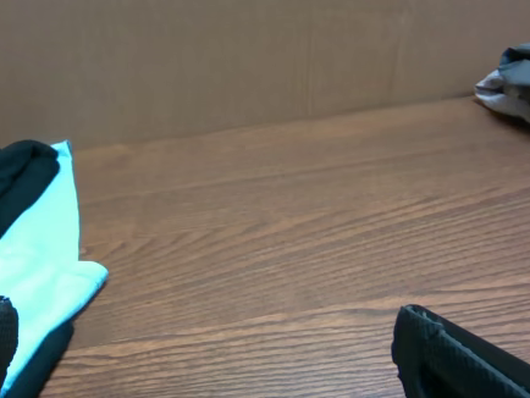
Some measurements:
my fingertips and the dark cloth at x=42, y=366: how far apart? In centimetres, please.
23.4 cm.

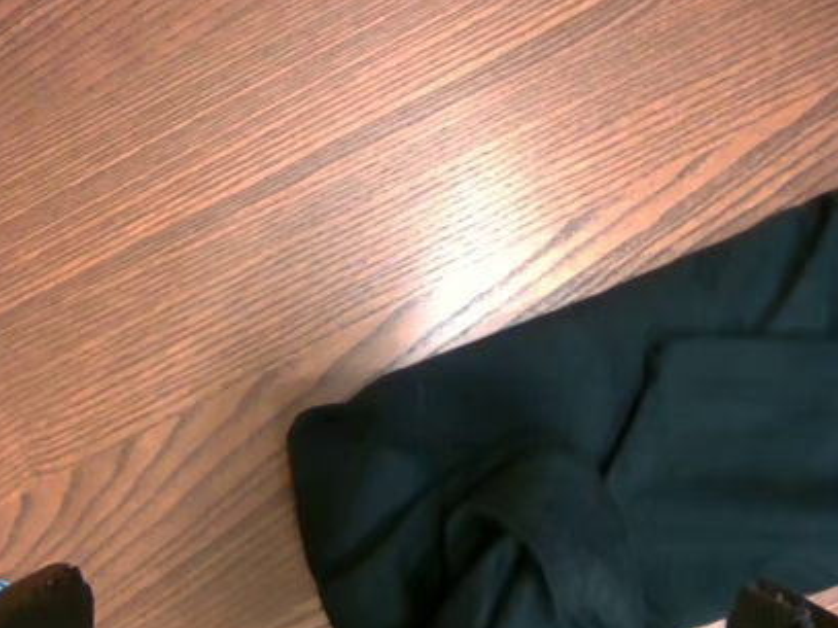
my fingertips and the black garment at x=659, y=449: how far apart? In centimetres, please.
28.6 cm.

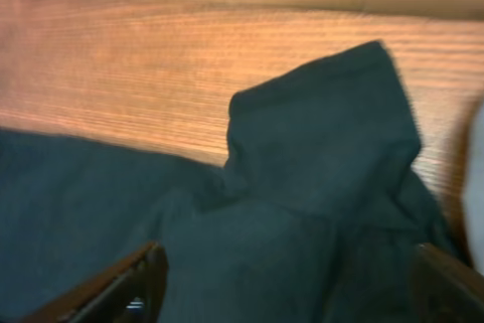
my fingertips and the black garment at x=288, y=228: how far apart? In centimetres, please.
18.2 cm.

